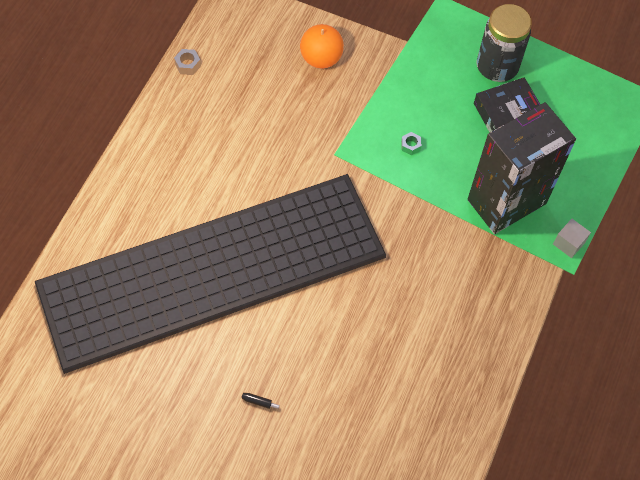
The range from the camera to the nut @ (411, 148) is 1.46 m.
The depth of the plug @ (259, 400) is 1.30 m.
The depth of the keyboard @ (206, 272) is 1.37 m.
